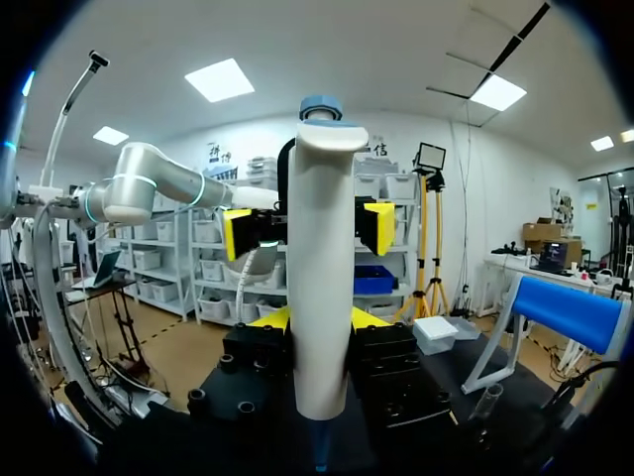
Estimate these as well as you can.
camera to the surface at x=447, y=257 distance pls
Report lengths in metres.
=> 2.207
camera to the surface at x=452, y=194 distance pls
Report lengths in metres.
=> 2.205
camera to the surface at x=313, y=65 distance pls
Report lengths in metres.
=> 1.524
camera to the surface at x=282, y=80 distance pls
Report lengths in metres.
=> 1.733
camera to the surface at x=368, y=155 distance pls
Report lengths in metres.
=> 2.309
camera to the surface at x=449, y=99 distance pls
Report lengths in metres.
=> 1.762
